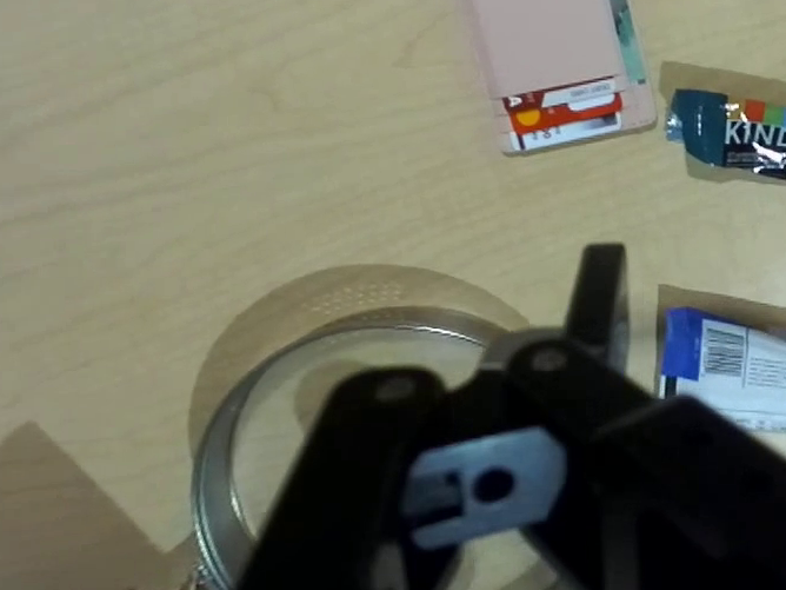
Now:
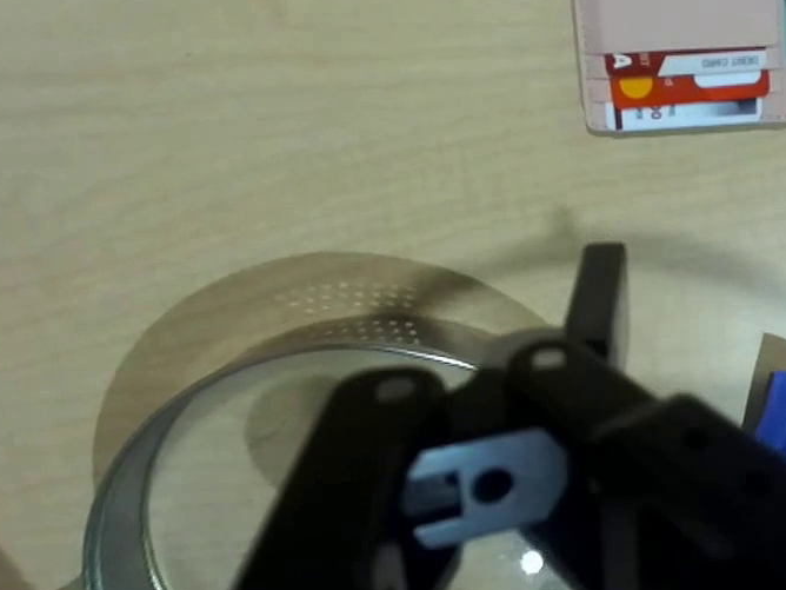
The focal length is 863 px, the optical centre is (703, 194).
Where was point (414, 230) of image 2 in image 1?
[392, 243]
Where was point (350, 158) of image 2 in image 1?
[338, 197]
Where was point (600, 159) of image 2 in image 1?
[515, 173]
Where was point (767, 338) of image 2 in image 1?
[662, 288]
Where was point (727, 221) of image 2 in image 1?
[615, 205]
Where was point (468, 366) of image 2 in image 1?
[444, 336]
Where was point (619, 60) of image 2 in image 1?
[513, 101]
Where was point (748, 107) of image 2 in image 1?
[611, 120]
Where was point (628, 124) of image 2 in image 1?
[529, 144]
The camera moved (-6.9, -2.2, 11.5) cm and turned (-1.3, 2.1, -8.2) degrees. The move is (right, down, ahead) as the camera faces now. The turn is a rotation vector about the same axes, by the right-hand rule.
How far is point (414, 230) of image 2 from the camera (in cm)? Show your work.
Match in image 1: (392, 243)
Lens distortion: small
With the camera's turn undone = (392, 243) rotated by (1.3, -2.1, 8.2) degrees = (354, 176)
Parallax in x = 354 − 414 = -60 px
Pixels from centre = 354 − 703 = -349 px
Depth = (focal length × move right − pixels from centre × move ahead) / parallax = (863 × (-6.9) − (-349) × 11.5) / (-60) = (-5954.7 − (-4013.5)) / (-60) = -1941.2 / (-60) = 32.4 cm
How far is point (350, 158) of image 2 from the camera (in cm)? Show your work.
Match in image 1: (338, 197)
Lens distortion: small
With the camera's turn undone = (338, 197) rotated by (1.3, -2.1, 8.2) degrees = (305, 122)
Parallax in x = 305 − 350 = -45 px
Pixels from centre = 305 − 703 = -398 px
Depth = (focal length × move right − pixels from centre × move ahead) / parallax = (863 × (-6.9) − (-398) × 11.5) / (-45) = (-5954.7 − (-4577)) / (-45) = -1377.7 / (-45) = 30.6 cm
